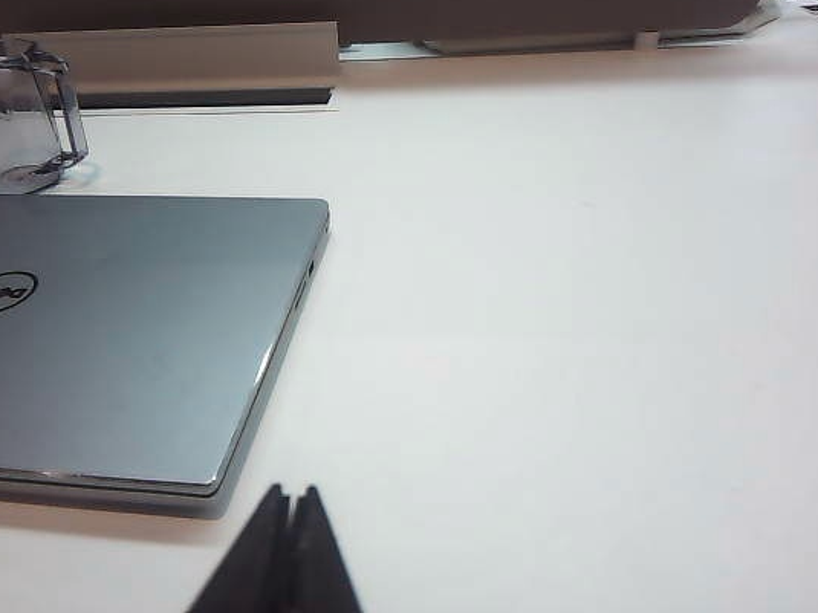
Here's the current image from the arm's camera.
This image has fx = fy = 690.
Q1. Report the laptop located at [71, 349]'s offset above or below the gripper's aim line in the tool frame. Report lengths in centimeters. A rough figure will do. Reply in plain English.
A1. In the tool frame, the vertical correction needed to align with the laptop located at [71, 349] is 14 cm down.

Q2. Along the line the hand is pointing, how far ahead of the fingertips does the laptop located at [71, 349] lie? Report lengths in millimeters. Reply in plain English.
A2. Only counting the approach direction, the laptop located at [71, 349] is forward of the fingertip plane by 196 mm.

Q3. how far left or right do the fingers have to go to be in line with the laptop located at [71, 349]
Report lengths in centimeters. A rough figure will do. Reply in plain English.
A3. Compared with the fingertips, the laptop located at [71, 349] sits off to the side by 13 cm left.

